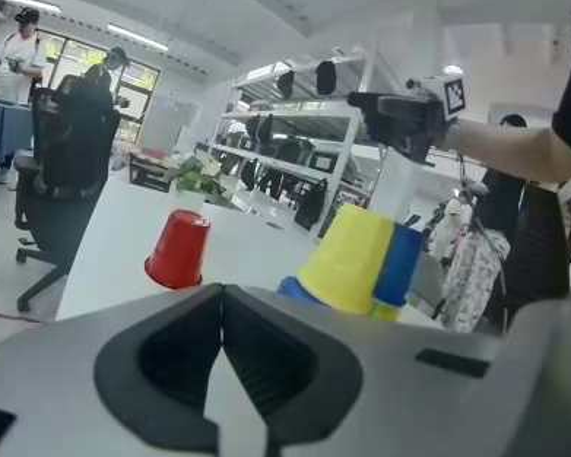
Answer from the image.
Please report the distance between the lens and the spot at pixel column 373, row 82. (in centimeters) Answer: 153.0 cm or so.
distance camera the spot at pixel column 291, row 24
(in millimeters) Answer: I'd say 1980 mm.
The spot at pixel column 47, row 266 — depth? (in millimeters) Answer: Somewhere near 801 mm.
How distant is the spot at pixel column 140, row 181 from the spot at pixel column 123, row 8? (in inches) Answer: Estimated: 140.8 in.
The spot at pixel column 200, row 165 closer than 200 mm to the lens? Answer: no
